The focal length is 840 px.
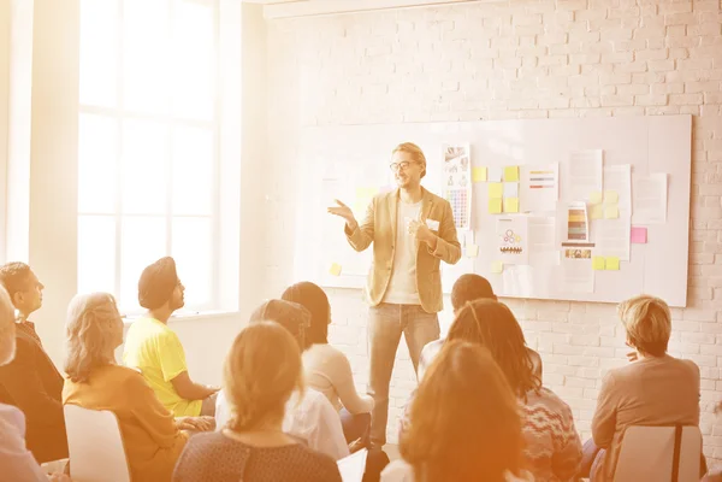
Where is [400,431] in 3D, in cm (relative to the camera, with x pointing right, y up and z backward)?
(11, -53, -236)

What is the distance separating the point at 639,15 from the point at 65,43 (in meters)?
3.63

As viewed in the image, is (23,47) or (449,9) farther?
(449,9)

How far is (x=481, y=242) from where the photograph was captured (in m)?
5.93

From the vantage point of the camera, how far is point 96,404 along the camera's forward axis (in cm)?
291

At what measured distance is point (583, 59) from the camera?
5605 millimetres

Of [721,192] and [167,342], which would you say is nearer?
[167,342]

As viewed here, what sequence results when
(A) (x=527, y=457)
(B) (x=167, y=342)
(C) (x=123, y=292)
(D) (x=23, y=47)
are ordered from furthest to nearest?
(C) (x=123, y=292)
(D) (x=23, y=47)
(B) (x=167, y=342)
(A) (x=527, y=457)

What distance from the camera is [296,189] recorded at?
6668 mm

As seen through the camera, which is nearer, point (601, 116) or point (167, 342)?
point (167, 342)

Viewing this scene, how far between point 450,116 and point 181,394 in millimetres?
3133

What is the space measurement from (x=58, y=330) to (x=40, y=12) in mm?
1901

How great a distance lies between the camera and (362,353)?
6406 mm

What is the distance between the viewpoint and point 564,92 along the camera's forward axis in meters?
5.66

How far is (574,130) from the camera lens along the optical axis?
5633 mm

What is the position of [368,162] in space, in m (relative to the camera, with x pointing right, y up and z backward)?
(0.06, 0.59, -6.34)

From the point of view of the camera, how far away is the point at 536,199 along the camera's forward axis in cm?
576

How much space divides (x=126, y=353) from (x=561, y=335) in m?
3.05

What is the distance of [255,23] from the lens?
6.69 meters

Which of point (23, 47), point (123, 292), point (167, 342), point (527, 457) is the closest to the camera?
point (527, 457)

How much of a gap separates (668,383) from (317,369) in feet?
4.53

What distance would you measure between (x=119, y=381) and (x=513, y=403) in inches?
64.9

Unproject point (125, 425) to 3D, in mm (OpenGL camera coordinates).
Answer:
(-819, -643, -2934)
